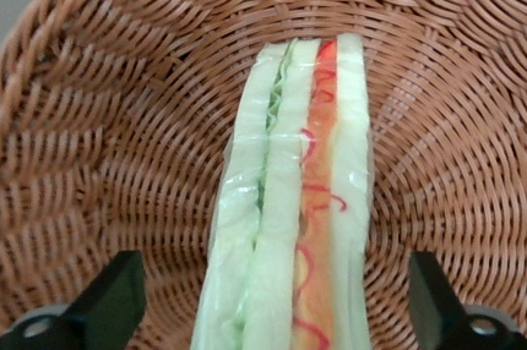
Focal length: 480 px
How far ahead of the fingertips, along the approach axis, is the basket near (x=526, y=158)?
6.7 centimetres more.
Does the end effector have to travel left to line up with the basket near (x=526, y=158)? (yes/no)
No.
